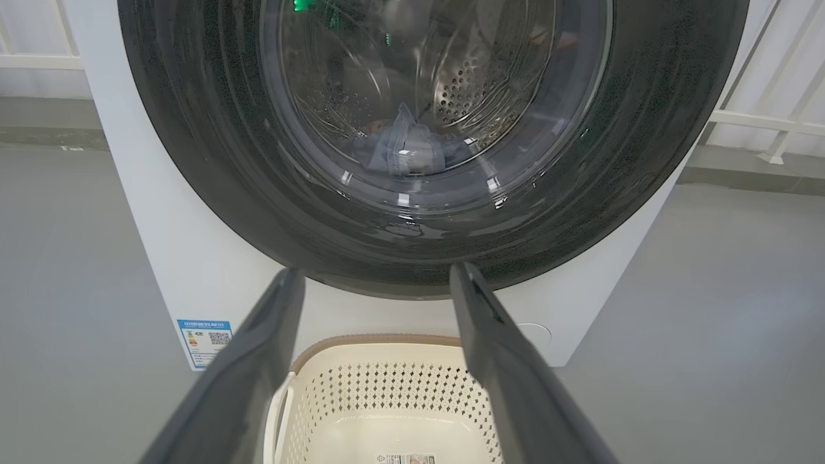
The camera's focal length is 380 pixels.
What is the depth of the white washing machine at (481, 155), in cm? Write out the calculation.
Real size ≈ 51.6 cm
Opposite edges: (113, 155), (685, 155)
Size in the image = 685 − 113 = 572 px
Depth = focal length × real size / size in the image = 380 × 51.6 / 572 = 34.3 cm
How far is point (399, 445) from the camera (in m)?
0.489
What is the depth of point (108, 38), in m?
0.288
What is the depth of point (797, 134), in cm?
111.2
